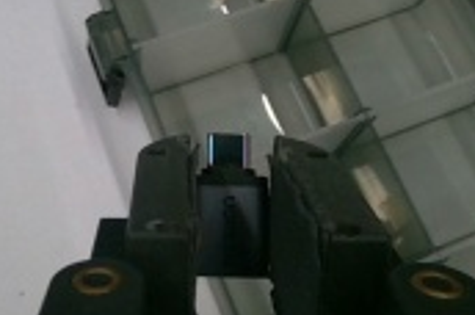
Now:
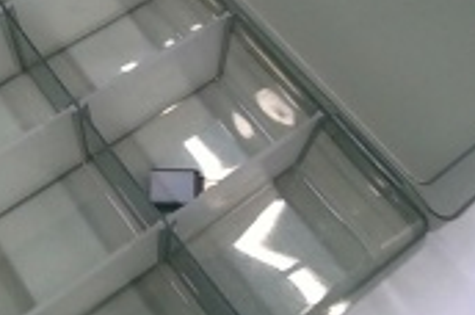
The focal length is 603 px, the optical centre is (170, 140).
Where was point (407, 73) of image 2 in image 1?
out of view
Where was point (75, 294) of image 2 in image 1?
hidden
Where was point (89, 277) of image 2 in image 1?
hidden
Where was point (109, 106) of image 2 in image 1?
[383, 118]
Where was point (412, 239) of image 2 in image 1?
out of view
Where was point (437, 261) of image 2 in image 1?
out of view
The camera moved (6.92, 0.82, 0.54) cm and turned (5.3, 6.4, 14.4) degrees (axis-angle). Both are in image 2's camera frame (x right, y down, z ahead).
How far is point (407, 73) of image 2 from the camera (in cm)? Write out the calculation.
Same point in image 1: out of view, so can't triangulate
Estimated depth ≈ 24.8 cm
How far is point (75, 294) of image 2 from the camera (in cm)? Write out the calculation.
Same point in image 1: hidden, so can't triangulate
Estimated depth ≈ 17.6 cm
